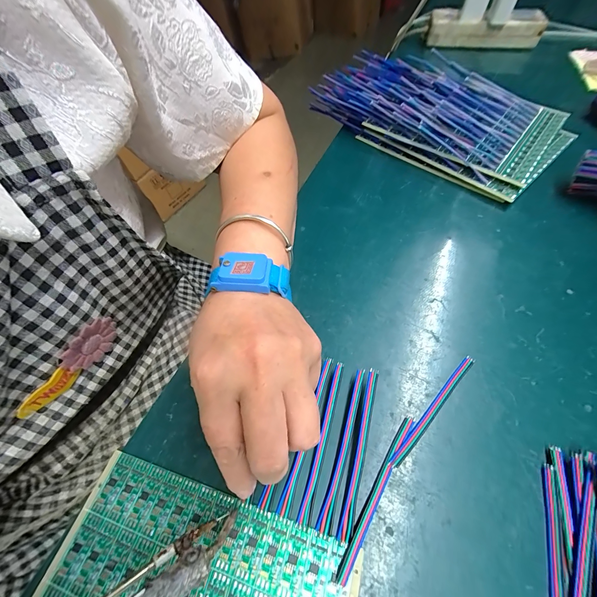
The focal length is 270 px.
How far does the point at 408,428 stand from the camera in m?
0.179

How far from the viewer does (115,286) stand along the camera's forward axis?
0.183 meters

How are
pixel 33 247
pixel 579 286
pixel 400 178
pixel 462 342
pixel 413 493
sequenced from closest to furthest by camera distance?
pixel 33 247
pixel 413 493
pixel 462 342
pixel 579 286
pixel 400 178

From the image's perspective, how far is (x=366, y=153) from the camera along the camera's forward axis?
0.348 metres

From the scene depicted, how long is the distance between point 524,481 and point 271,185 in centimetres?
27.0

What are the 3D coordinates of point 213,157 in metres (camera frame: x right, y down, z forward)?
(-0.078, -0.128, 0.245)

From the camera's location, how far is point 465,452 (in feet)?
0.560

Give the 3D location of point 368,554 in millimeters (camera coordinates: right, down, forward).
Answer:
(39, 141, 148)

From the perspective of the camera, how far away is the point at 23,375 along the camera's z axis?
15.6 centimetres

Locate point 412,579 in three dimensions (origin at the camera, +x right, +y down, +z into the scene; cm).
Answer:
(6.0, 14.8, 14.2)

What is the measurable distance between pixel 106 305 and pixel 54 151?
0.097 meters

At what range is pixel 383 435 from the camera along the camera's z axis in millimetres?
178

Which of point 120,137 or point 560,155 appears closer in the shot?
point 120,137

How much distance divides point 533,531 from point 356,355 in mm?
134

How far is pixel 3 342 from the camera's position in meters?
0.134

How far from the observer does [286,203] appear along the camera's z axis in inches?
9.14

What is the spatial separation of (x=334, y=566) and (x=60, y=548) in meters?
0.156

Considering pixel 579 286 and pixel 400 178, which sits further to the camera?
pixel 400 178

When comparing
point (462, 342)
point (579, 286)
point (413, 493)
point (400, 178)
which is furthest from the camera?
point (400, 178)

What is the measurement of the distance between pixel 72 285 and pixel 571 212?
444mm

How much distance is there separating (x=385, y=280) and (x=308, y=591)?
21.1cm

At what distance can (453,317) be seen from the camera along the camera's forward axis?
22.2 centimetres

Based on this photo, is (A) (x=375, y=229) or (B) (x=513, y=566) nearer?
(B) (x=513, y=566)
